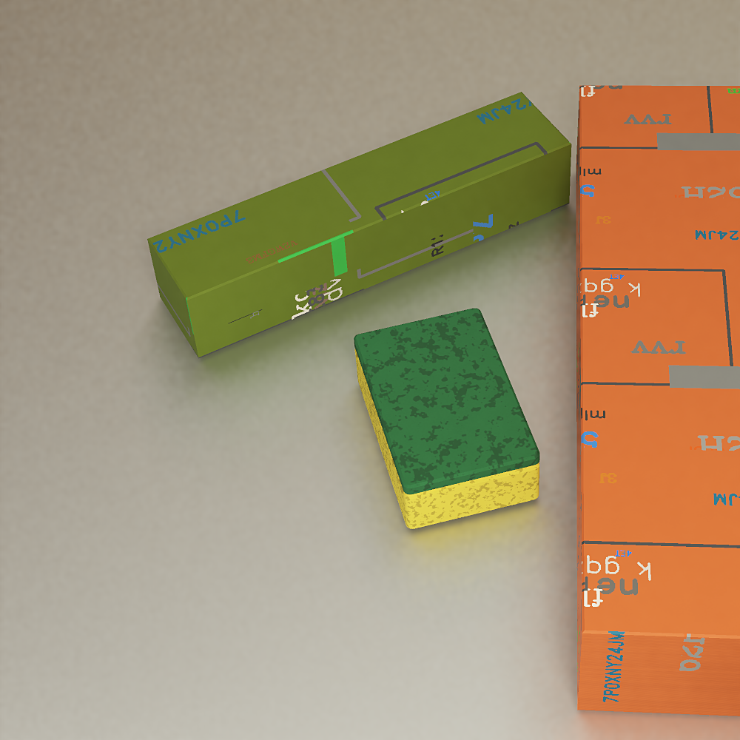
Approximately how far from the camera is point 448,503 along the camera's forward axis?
680mm

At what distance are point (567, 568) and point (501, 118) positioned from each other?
0.237 m

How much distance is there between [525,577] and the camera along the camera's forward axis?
67.0 centimetres

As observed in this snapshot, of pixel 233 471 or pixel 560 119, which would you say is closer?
pixel 233 471

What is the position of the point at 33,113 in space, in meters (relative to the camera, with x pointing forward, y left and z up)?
(0.884, 0.178, 0.135)

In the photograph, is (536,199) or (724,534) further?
(536,199)

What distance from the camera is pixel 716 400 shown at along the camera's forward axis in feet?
2.147

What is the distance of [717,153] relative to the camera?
0.750 m

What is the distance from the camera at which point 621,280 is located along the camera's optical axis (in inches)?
27.59

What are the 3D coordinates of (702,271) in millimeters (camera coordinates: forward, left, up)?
(702, -140, 41)

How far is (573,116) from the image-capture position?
33.70 inches

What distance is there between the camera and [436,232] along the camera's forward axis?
77.9 centimetres

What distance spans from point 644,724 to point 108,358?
29.6 cm

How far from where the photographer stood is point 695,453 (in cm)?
63.8

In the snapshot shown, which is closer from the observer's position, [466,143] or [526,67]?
[466,143]

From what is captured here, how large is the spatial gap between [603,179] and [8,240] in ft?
0.957

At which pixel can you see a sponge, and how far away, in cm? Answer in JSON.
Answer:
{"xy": [446, 418], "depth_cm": 68.8}

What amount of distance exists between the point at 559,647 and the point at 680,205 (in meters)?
0.207
